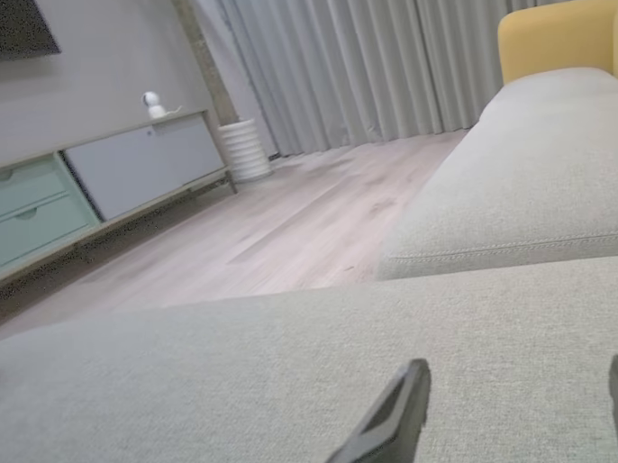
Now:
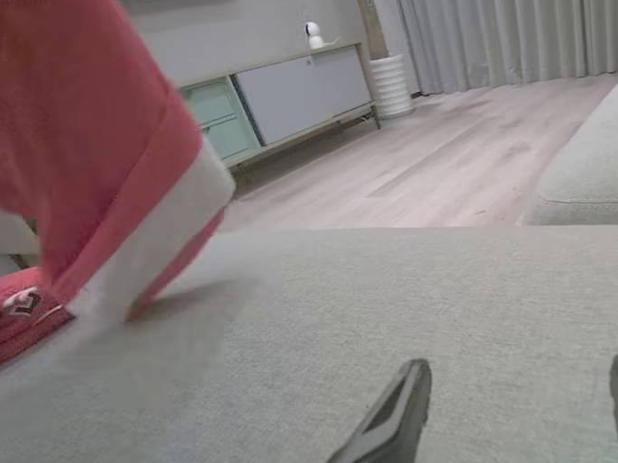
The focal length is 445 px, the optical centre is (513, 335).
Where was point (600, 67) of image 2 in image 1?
[455, 123]
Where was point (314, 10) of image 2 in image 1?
[153, 80]
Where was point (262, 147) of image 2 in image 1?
[102, 223]
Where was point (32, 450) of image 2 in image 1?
out of view
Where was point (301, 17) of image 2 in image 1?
[138, 87]
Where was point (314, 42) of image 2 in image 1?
[155, 112]
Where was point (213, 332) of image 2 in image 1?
[61, 415]
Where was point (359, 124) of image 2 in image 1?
[213, 190]
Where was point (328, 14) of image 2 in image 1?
[168, 83]
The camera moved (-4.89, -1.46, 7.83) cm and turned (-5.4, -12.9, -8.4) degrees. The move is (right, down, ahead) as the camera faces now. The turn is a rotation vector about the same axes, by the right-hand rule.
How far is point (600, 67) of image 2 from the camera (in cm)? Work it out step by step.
Same point in image 1: (455, 123)
Lens distortion: small
Without the rotation = (455, 123) rotated by (5.4, 12.9, 8.4) degrees = (592, 69)
Disparity in x = 592 - 600 = -8 px, too small to triangulate
Depth by eye ≈ 314.4 cm
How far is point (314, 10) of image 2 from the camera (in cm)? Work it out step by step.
Same point in image 1: (153, 80)
Lens distortion: too large to triangulate
Depth by eye ≈ 262.1 cm
